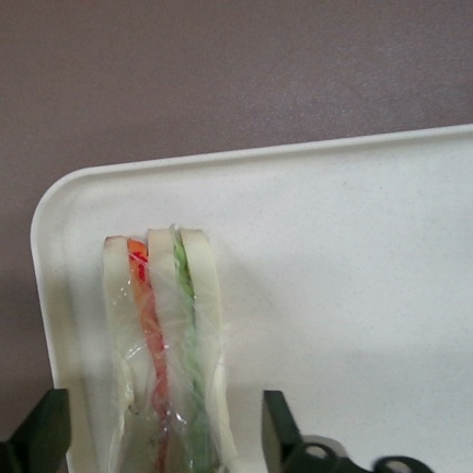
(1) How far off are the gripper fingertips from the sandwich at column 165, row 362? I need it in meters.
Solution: 0.017m
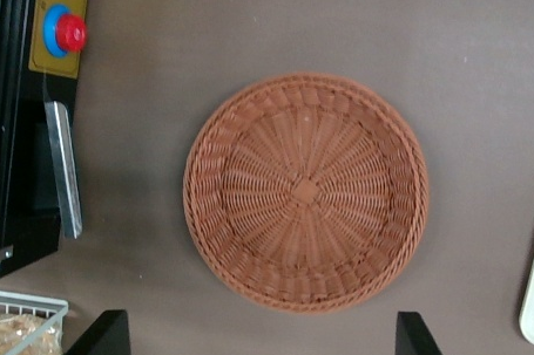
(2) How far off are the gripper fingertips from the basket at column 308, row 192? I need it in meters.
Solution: 0.425m
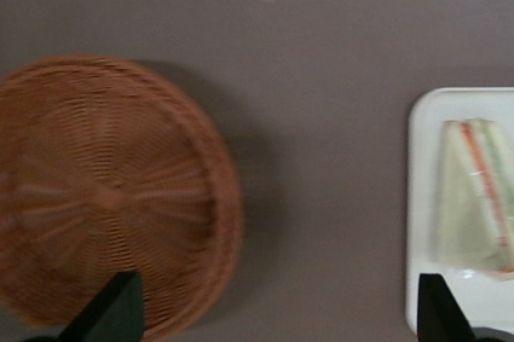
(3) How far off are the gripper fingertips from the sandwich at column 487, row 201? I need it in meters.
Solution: 0.287m
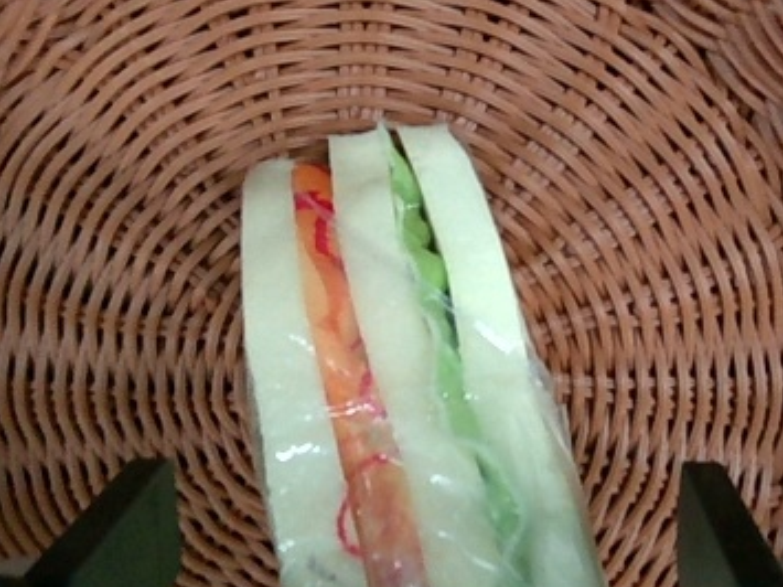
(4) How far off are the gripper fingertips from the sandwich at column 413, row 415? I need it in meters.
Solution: 0.022m
